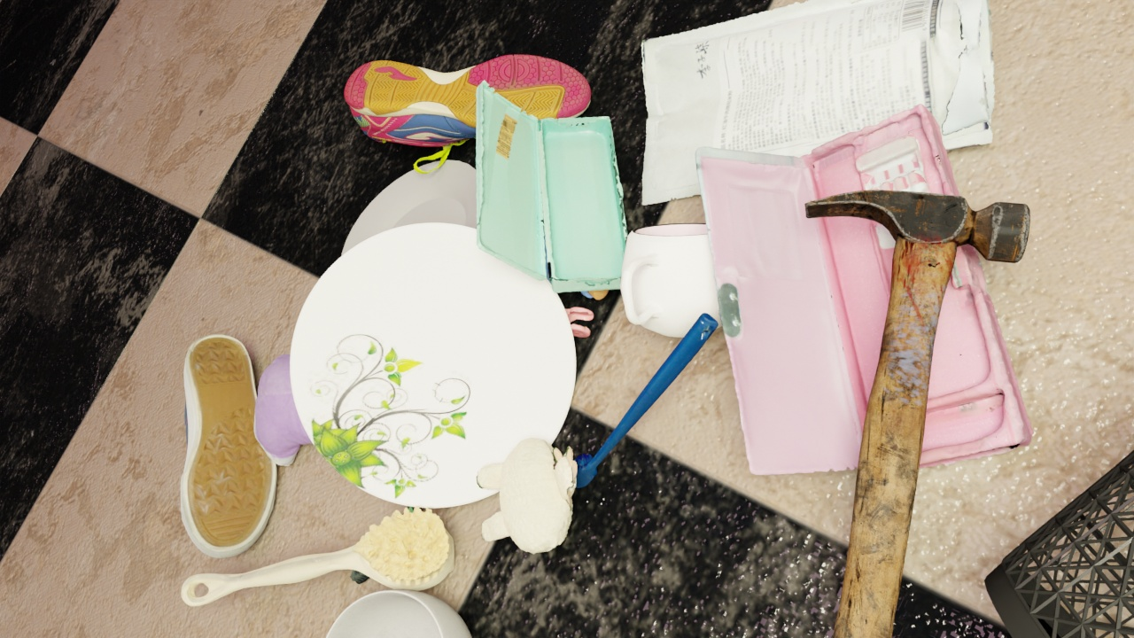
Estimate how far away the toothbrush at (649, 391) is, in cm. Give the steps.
Opposite edges: (711, 315), (576, 478)
True span across the line of sight ≈ 14.8 cm
Span in the image = √((711 - 576)² + (478 - 315)²) = 212 px
Focal length ≈ 810 px
Depth = focal length × true span / span in the image = 810 × 14.8 / 212 = 56.5 cm
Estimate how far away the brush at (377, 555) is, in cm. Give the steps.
Opposite edges: (187, 578), (454, 559)
True span across the line of sight ≈ 22.2 cm
Span in the image = √((454 - 187)² + (578 - 559)²) = 268 px
Depth = focal length × true span / span in the image = 810 × 22.2 / 268 = 67.1 cm
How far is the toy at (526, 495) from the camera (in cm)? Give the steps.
Opposite edges: (532, 438), (533, 554)
True span across the line of sight ≈ 8.8 cm
Span in the image = √((533 - 532)² + (554 - 438)²) = 116 px
Depth = focal length × true span / span in the image = 810 × 8.8 / 116 = 61.4 cm
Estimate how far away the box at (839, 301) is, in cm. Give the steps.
Opposite edges: (860, 130), (925, 465)
True span across the line of sight ≈ 22.2 cm
Span in the image = √((925 - 860)² + (465 - 130)²) = 341 px
Depth = focal length × true span / span in the image = 810 × 22.2 / 341 = 52.7 cm
